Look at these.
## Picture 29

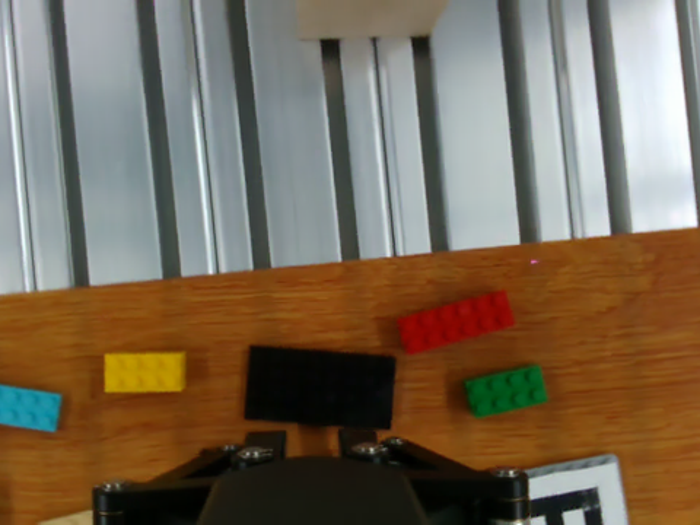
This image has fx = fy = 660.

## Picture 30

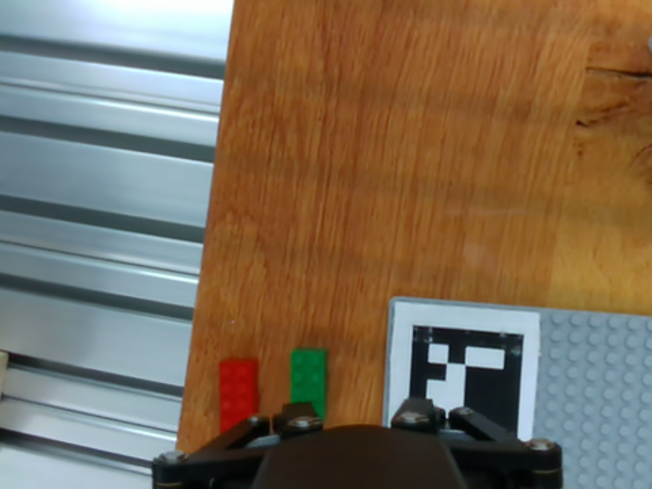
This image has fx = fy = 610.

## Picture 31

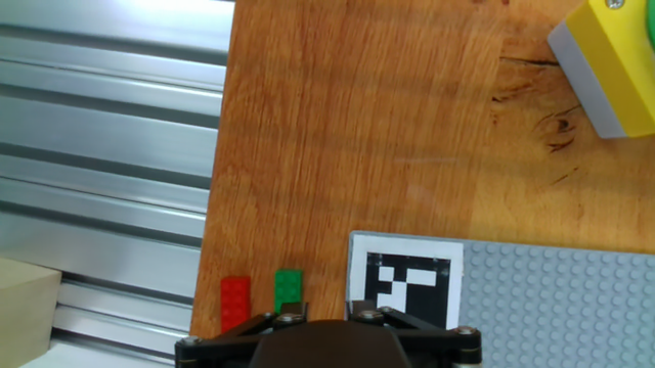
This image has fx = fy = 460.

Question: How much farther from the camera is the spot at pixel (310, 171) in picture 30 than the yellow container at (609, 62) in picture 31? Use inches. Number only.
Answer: 3.1

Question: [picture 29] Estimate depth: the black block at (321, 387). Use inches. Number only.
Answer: 11.1

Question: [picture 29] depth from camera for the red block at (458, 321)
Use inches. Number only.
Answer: 11.1

